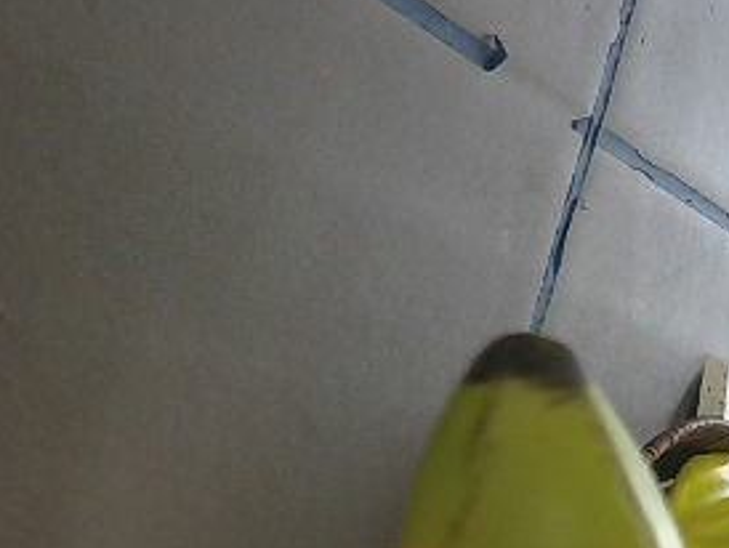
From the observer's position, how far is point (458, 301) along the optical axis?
562 mm

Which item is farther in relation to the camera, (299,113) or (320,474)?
(320,474)

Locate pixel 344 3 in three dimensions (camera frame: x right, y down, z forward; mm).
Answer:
(-8, -105, 478)

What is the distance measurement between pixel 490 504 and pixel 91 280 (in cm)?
29.2

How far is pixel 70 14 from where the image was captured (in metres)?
0.392

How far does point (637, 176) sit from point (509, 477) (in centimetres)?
53.1

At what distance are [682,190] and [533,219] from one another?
0.469 feet

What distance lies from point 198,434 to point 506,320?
0.612 ft

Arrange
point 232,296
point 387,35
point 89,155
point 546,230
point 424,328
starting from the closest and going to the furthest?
1. point 89,155
2. point 232,296
3. point 387,35
4. point 424,328
5. point 546,230

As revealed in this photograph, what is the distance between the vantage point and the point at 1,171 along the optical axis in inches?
15.11

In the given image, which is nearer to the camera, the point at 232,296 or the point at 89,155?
the point at 89,155

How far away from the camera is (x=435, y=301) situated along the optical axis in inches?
21.61

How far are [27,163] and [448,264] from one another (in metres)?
0.217

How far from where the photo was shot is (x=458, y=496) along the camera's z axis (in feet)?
0.477

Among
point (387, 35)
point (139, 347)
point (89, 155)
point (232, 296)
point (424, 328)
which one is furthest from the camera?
point (424, 328)

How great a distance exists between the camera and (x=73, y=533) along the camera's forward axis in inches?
16.78

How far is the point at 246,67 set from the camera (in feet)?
1.468

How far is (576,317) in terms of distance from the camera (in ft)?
2.080

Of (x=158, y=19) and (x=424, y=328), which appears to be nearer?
(x=158, y=19)

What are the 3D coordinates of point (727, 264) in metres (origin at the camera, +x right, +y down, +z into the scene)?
(0.222, -0.006, 0.749)

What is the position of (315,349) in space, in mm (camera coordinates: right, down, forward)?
(-20, 30, 498)

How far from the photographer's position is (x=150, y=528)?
45.1 cm

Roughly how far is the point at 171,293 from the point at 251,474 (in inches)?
3.41
